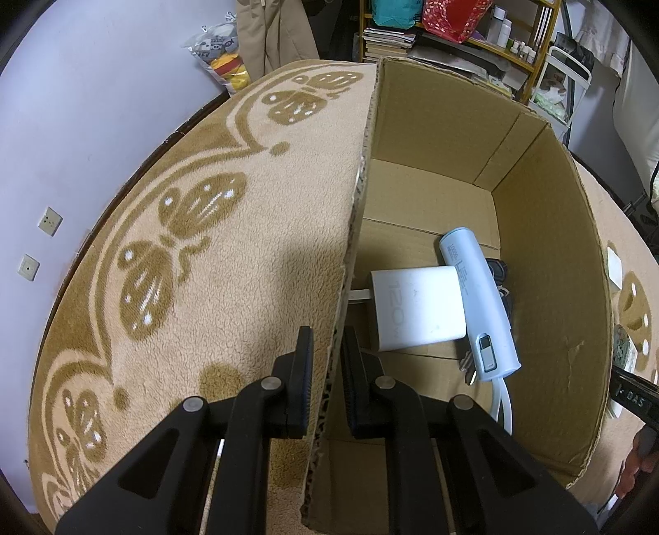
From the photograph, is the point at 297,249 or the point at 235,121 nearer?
the point at 297,249

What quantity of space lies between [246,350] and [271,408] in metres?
0.114

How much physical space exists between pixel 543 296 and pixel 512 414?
0.292ft

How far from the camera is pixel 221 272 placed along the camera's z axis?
19.9 cm

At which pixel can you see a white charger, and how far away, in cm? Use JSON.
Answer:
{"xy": [420, 309], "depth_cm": 14.7}

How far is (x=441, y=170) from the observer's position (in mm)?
211

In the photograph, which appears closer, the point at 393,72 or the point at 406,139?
the point at 393,72

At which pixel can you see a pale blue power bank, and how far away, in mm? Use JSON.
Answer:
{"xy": [477, 305], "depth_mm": 143}

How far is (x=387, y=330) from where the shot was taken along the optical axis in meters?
0.144

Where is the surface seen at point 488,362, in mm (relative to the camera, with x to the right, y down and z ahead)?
(100, 58, 125)

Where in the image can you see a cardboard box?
(547, 264)

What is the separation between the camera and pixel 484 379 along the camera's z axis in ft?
0.409

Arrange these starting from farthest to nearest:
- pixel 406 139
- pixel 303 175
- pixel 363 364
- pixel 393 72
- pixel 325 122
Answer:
pixel 325 122 > pixel 303 175 > pixel 406 139 > pixel 393 72 > pixel 363 364

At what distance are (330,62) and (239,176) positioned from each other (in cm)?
34.5

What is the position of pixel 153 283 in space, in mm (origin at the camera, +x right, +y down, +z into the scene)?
(-165, 15, 202)

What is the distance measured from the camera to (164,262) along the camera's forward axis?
21.0 cm

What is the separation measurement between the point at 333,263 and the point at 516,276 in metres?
0.154

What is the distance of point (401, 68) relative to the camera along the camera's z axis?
12.6cm

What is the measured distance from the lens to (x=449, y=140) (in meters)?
0.176

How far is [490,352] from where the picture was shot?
12.6 centimetres
